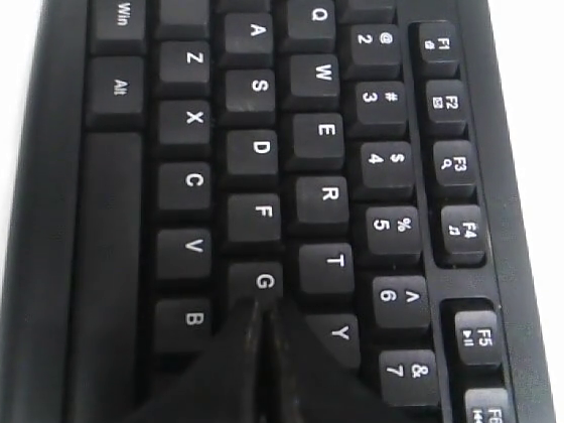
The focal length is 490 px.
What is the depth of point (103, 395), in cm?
12.5
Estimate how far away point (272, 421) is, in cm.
9.7
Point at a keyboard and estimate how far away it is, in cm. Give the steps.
Position in the image: (309, 151)
Opposite edges: (10, 241), (525, 241)
Size in the image = 525 - 10 = 515 px
Real size: about 14.4 cm
Distance = focal length * real size / size in the image = 490 * 14.4 / 515 = 13.7 cm
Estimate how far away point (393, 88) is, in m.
0.146
